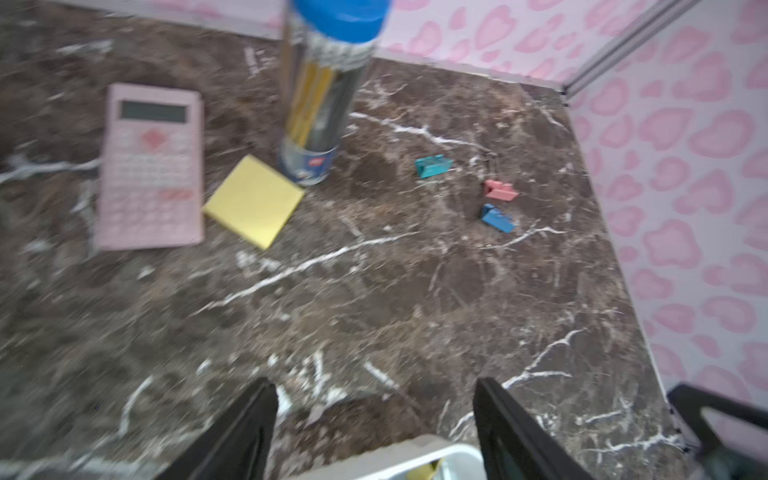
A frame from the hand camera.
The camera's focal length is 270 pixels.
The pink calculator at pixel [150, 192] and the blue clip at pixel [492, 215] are seventeen inches apart.
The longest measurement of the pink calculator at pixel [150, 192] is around six inches.
